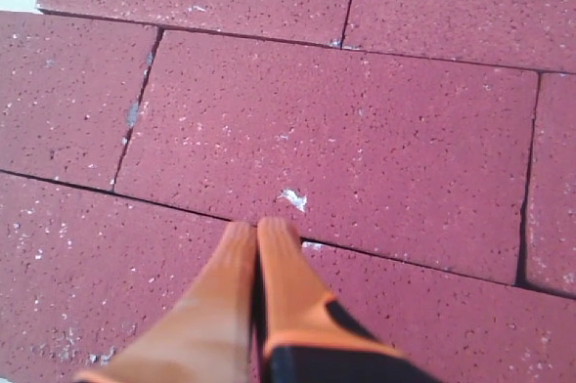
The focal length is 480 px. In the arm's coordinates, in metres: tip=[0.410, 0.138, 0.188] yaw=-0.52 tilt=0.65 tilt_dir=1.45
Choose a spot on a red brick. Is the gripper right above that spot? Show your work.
Red brick: at (403, 150)
Going straight down, the gripper lands at: (334, 249)
Gap right in the image ≈ 0.040 m
Gap up in the image ≈ 0.055 m
Image right, in the arm's axes = (cos(yaw), sin(yaw)) = (cos(-0.52), sin(-0.52)) = (0.868, -0.497)
Image up, in the arm's axes = (-sin(yaw), cos(yaw)) = (0.497, 0.868)
Move = gap right × image right + gap up × image up = 0.040 × (0.868, -0.497) + 0.055 × (0.497, 0.868) = (0.062, 0.028) m
Target = tip + move = (0.410, 0.138) + (0.062, 0.028) = (0.472, 0.166) m
Distance to move = √(0.062² + 0.028²) = 0.068 m
Lined up (within 0.02 m)? 0.068 ≥ 0.02, so no
